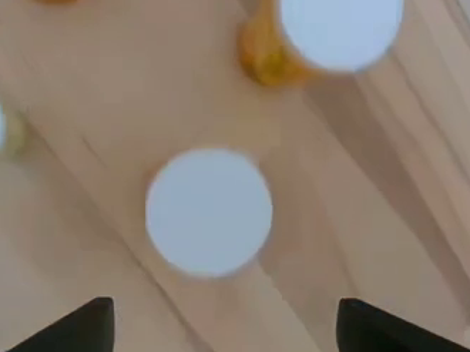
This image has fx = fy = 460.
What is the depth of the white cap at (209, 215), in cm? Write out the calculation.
Actual size ~ 4.4 cm
Endpoints: (209, 148), (209, 277)
Size in the image = 277 - 148 = 129 px
Depth = focal length * actual size / size in the image = 460 * 4.4 / 129 = 15.7 cm
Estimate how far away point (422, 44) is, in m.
0.228
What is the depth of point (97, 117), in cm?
21.2
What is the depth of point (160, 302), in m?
0.231
